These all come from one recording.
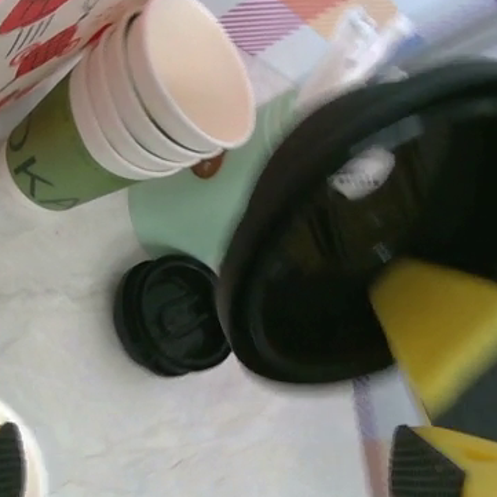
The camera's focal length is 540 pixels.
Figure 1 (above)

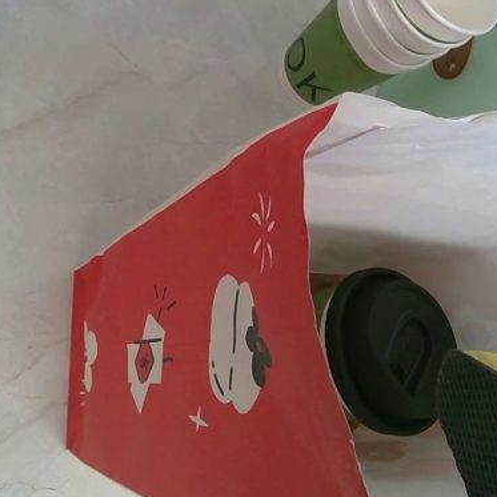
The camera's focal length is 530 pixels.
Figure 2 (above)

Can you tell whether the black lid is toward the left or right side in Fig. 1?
left
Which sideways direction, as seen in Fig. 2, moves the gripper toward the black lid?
right
